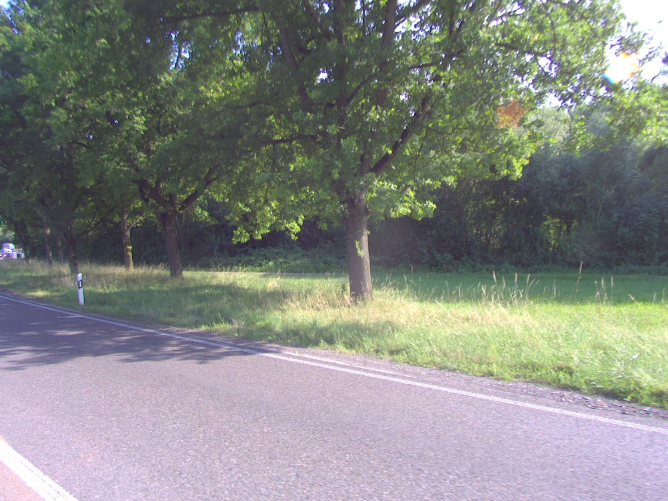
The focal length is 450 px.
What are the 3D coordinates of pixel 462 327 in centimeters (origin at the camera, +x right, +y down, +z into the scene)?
(250, 147, 885)

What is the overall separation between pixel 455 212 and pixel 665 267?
11.7 m

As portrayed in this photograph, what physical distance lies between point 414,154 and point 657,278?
46.5 feet

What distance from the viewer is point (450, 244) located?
30.6 meters

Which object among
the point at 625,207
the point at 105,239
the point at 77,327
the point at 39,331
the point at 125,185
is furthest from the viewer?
the point at 105,239

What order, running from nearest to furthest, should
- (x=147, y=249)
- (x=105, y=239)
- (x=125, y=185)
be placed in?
1. (x=125, y=185)
2. (x=147, y=249)
3. (x=105, y=239)

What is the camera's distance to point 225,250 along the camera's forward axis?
41728mm

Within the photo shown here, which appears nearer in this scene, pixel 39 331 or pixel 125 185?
pixel 39 331

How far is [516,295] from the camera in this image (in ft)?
61.1

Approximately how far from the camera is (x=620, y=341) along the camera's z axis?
686 centimetres

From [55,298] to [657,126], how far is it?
19288 mm

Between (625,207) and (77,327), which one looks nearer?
(77,327)

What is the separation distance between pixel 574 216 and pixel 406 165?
59.0 ft

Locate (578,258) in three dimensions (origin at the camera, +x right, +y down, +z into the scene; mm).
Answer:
(14492, 439, 27197)

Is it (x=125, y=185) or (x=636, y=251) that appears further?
(x=636, y=251)

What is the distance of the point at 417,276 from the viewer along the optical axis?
84.6 feet

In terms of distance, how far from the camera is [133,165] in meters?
20.1

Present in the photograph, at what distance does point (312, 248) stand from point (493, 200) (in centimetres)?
1856

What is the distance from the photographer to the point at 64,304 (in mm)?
14294

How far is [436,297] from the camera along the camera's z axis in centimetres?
1827

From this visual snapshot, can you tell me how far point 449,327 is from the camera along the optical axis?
30.2 feet

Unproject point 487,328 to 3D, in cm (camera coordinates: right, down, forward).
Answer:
(274, 136, 810)

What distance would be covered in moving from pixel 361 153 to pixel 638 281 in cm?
1789
